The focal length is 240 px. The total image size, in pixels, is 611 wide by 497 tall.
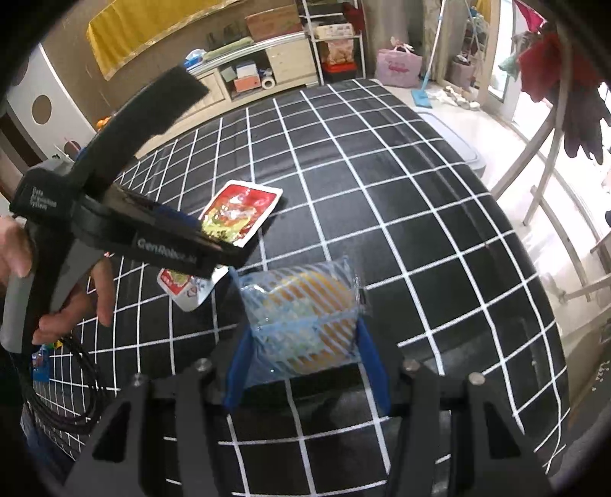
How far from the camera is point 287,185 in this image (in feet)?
0.761

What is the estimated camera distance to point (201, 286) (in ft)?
0.640

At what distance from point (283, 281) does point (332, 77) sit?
1577mm

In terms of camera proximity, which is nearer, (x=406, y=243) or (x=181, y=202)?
(x=406, y=243)

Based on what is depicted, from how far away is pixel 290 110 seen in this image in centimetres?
31.4

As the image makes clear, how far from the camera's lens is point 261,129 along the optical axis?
0.986 feet

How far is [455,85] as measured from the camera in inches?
38.88

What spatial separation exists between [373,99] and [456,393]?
14.90 inches

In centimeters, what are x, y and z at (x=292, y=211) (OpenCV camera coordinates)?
(-1.3, -4.5, 21.4)

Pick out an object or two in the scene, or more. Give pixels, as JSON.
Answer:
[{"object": "black cable", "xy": [69, 386]}]

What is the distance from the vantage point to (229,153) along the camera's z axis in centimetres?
28.8

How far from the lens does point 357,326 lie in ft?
0.389

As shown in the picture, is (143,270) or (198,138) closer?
(143,270)

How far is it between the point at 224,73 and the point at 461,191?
157.4cm

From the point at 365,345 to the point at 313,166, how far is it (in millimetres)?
197

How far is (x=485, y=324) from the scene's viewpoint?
0.131 metres

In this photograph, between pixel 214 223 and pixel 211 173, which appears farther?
pixel 211 173

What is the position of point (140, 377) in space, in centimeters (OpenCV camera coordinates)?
(-6.3, 4.5, 6.4)
